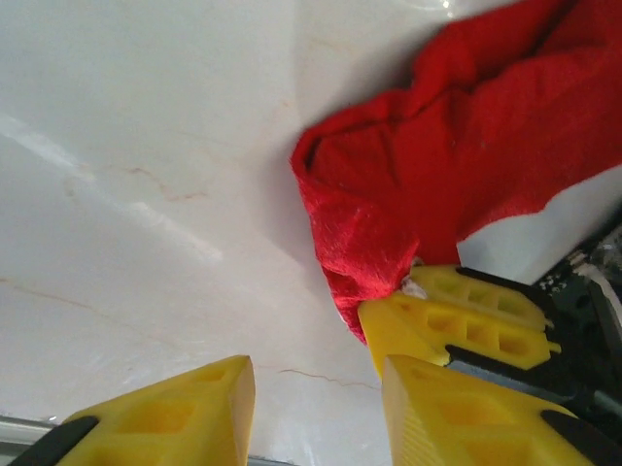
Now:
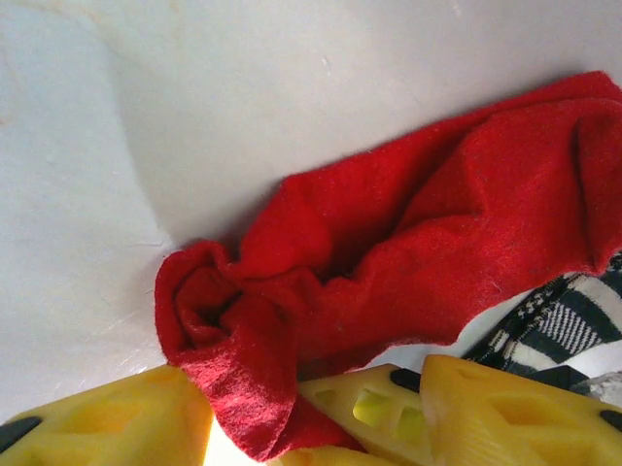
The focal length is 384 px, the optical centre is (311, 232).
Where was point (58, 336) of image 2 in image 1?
[253, 251]
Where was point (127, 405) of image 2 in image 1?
on the gripper
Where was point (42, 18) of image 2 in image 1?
[327, 51]
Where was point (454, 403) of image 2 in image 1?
on the gripper
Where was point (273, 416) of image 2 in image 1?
moved
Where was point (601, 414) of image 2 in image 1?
on the gripper
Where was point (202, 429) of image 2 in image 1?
on the gripper
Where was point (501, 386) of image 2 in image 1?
on the gripper
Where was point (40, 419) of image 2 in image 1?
on the gripper
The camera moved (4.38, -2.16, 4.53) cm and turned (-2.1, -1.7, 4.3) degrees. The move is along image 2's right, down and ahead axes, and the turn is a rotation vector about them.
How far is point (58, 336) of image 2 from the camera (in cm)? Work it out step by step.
Same point in image 1: (253, 251)
Lens distortion: small
With the camera's turn undone = (253, 251) rotated by (2.1, 1.7, -4.3) degrees = (266, 241)
Disparity in x = 266 - 58 = 208 px
Pixels from centre = 266 - 311 = -45 px
Depth = (focal length * move right - pixels from centre * move ahead) / disparity = (384 * 4.38 - (-45) * 4.53) / 208 = (1681.92 - (-203.85)) / 208 = 1885.77 / 208 = 9.1 cm
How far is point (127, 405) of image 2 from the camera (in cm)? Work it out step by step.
Same point in image 1: it moves with the camera, so can't triangulate
Depth by eye: about 7.1 cm
